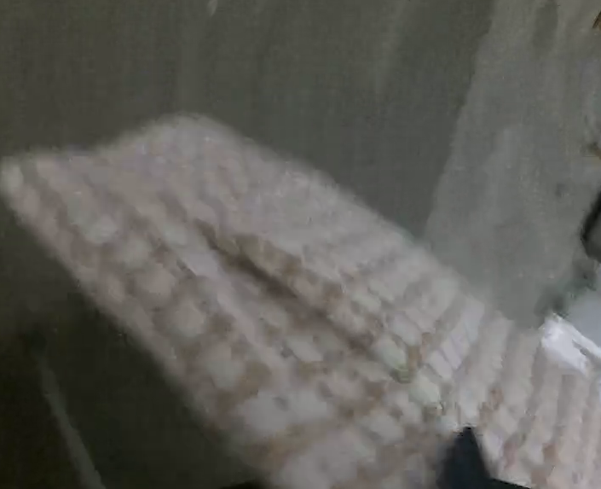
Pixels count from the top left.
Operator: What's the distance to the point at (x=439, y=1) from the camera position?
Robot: Approximately 489 mm.
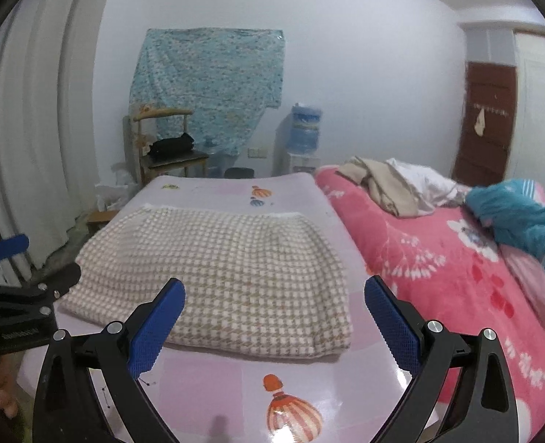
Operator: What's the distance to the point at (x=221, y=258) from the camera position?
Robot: Approximately 301 mm.
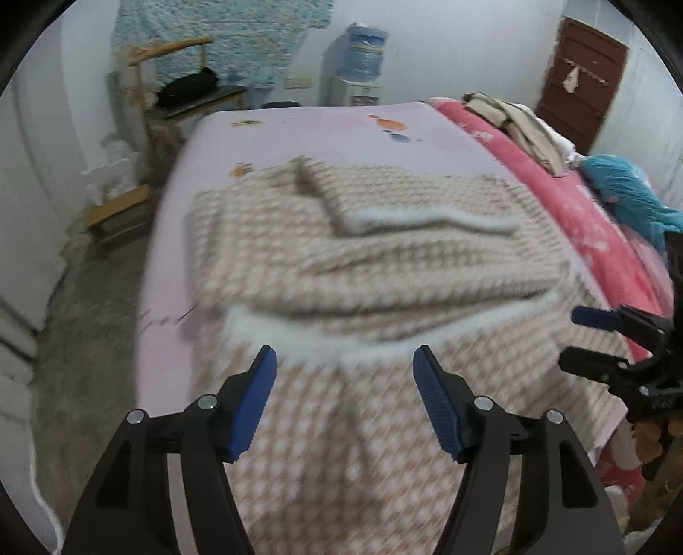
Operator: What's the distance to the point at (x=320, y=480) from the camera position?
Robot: Approximately 119 mm.
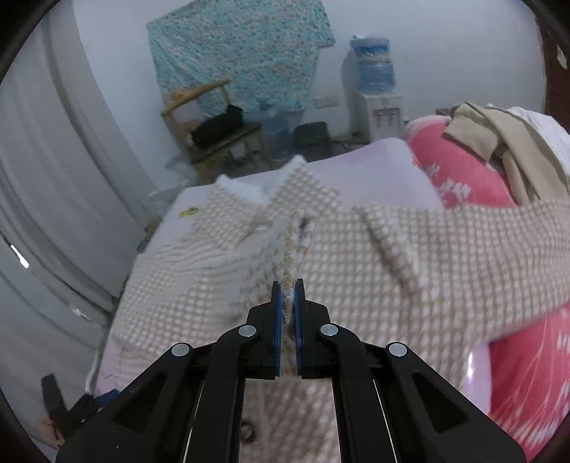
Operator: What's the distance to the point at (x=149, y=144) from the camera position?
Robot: Approximately 1176 mm.
